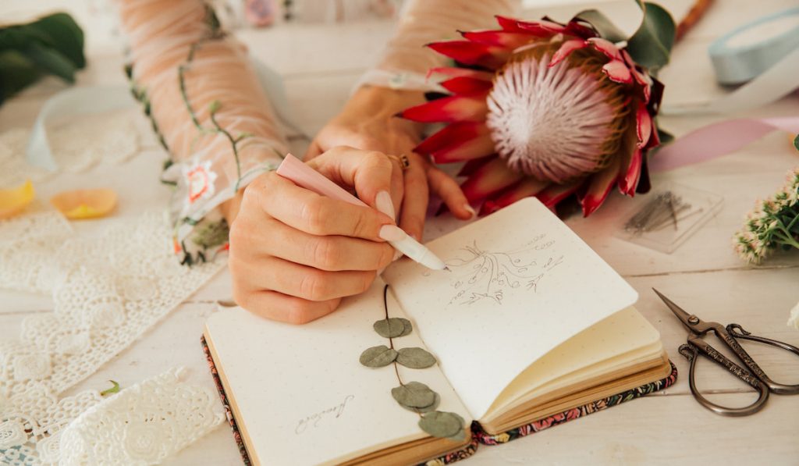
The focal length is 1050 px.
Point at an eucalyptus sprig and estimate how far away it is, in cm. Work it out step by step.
Position in the image: (412, 389)
Edge pixels: (384, 288), (452, 439)
Apparent size = √((452 − 384)² + (439 − 288)²) = 166 px
True size ≈ 7.7 cm
Distance from the camera = focal length × true size / apparent size = 1050 × 7.7 / 166 = 48.7 cm
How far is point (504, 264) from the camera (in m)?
0.537
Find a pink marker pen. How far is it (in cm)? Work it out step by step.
Position in the image: (339, 193)
Edge pixels: (284, 160), (446, 268)
Apparent size = √((446 − 284)² + (268 − 160)²) = 195 px
True size ≈ 9.6 cm
Distance from the camera = focal length × true size / apparent size = 1050 × 9.6 / 195 = 51.7 cm
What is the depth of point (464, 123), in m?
0.615
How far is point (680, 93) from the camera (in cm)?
73.7
